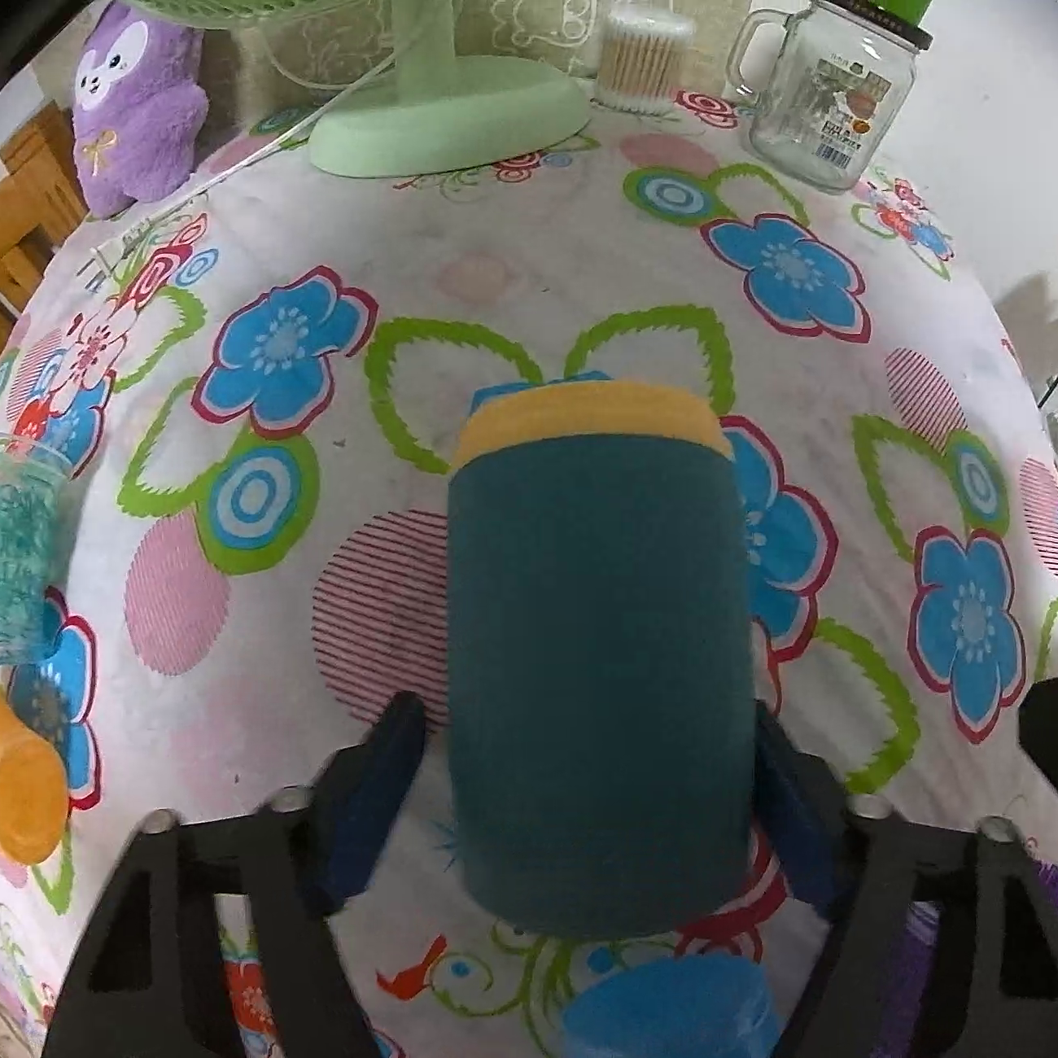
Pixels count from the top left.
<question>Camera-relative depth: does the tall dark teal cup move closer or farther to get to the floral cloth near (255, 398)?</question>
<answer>Farther.</answer>
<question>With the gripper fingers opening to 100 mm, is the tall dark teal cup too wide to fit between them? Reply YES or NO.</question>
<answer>NO.</answer>
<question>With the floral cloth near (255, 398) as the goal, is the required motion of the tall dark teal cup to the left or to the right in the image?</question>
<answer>Left.</answer>
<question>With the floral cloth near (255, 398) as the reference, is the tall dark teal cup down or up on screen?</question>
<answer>Down.</answer>
